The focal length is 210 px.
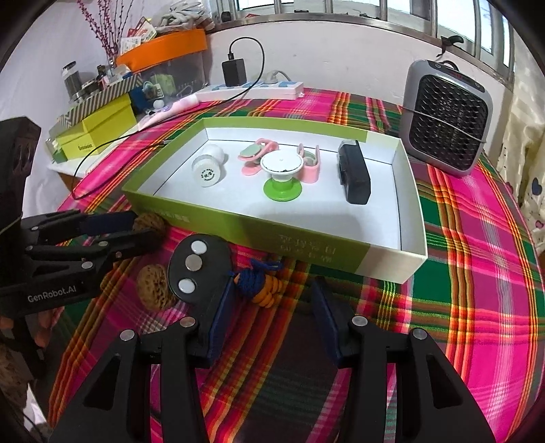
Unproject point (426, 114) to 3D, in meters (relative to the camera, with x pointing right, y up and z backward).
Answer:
(0.172, 0.126, -0.157)

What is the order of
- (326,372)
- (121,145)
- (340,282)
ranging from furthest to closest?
(121,145), (340,282), (326,372)

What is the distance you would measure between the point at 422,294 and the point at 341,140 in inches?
6.60

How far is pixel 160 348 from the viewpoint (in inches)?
2.47

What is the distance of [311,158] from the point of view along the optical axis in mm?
188

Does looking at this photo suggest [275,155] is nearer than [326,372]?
No

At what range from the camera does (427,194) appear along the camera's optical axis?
170 mm

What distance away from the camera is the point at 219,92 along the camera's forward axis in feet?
1.260

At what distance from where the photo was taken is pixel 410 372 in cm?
4.7

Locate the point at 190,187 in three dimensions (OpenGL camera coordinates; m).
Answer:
(-0.080, 0.041, -0.196)

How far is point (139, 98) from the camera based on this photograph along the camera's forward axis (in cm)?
44.9

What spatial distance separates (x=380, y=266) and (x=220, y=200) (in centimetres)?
13.8

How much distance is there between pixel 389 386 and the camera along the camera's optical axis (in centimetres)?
8.0

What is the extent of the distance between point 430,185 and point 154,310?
0.909ft

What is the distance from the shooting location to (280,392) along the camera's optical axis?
0.288ft

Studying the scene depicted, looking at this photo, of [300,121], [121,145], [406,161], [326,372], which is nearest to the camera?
[326,372]

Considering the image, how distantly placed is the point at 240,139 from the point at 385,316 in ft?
0.779

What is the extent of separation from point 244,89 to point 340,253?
404 mm

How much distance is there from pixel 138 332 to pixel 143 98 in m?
0.657

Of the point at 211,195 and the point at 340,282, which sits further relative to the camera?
the point at 211,195

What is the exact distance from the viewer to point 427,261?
0.125 metres

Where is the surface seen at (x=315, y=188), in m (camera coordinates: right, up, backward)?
(0.040, 0.036, -0.180)

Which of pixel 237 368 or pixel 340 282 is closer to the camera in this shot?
pixel 237 368
